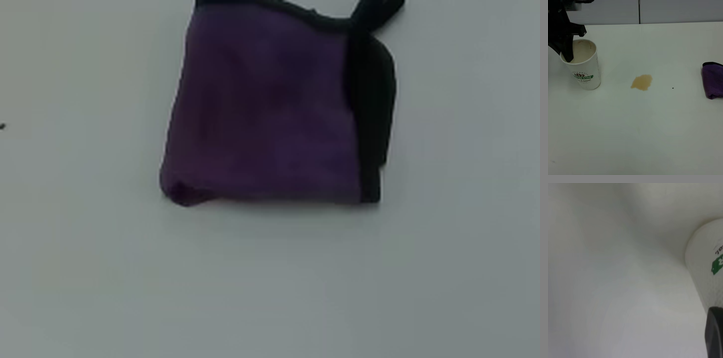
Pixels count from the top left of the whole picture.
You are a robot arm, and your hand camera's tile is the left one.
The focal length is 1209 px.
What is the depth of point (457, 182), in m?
0.57
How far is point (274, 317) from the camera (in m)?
0.53
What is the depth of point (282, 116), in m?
0.57
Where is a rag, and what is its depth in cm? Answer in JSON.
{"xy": [271, 106], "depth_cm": 57.1}
